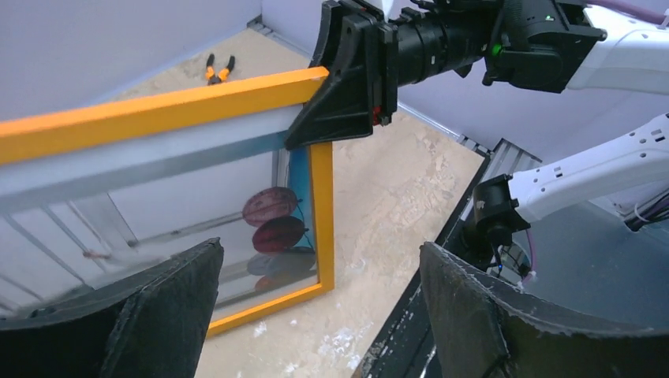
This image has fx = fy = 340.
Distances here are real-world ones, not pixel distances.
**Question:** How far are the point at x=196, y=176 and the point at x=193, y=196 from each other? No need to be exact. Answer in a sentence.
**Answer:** The actual distance between the point at x=196, y=176 and the point at x=193, y=196 is close to 1 inch.

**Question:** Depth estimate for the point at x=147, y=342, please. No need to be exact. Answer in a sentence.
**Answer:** The estimated depth of the point at x=147, y=342 from the camera is 3 inches.

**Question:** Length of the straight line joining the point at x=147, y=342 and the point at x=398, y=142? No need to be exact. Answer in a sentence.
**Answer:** The point at x=398, y=142 lies at a distance from the point at x=147, y=342 of about 27 inches.

